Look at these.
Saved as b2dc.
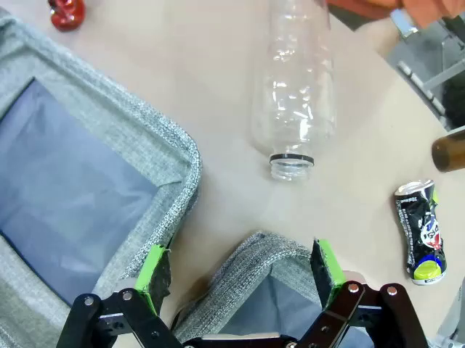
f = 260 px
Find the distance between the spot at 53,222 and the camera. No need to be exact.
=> That's 23cm.
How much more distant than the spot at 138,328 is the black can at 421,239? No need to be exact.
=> The gap is 19cm.
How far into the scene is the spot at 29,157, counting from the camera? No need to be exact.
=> Somewhere near 23cm.
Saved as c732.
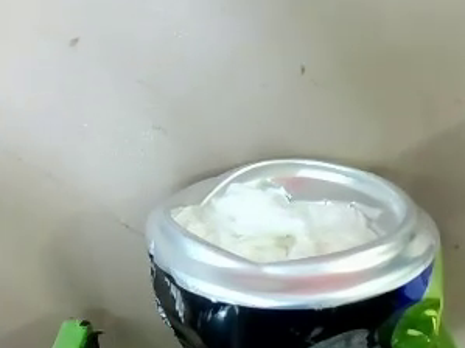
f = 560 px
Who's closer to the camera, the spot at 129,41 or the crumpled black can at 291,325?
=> The crumpled black can at 291,325.
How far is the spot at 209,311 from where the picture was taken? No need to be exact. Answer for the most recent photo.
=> That's 9cm.
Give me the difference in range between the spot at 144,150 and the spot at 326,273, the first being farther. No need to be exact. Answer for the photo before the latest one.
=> Approximately 13cm.
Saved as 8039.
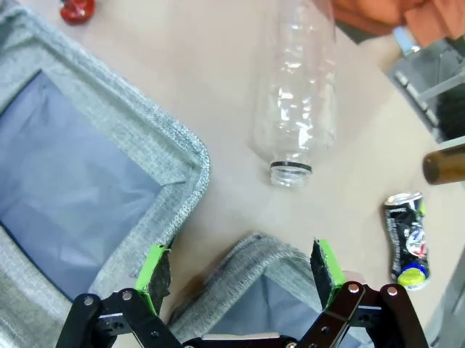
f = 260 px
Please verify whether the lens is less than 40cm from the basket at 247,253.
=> yep
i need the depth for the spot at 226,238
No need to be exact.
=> It's about 27cm away.
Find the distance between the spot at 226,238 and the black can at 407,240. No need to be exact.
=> 23cm
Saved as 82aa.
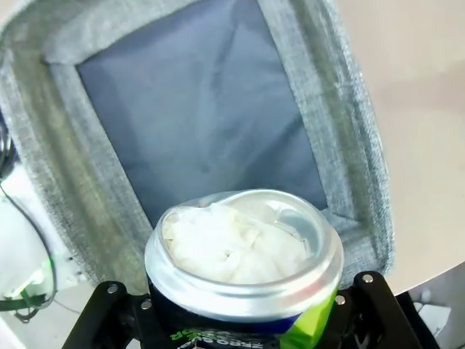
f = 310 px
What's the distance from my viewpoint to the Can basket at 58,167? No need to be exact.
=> The Can basket at 58,167 sits about 21cm away.
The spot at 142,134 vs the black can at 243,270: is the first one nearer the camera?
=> nope
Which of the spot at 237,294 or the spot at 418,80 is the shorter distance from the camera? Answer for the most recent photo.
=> Pretty sure it's the spot at 237,294.
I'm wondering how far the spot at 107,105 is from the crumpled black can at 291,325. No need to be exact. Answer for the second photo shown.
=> Estimated: 7cm.
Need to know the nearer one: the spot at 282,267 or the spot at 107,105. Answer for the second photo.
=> The spot at 282,267 is closest.
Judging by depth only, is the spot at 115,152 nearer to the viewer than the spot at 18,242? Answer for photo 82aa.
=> yep
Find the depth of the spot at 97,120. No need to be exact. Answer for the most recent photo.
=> It's 25cm away.
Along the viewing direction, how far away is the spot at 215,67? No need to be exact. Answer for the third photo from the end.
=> Roughly 13cm from the viewpoint.
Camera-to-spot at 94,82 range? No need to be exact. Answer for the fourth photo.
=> It's 24cm away.
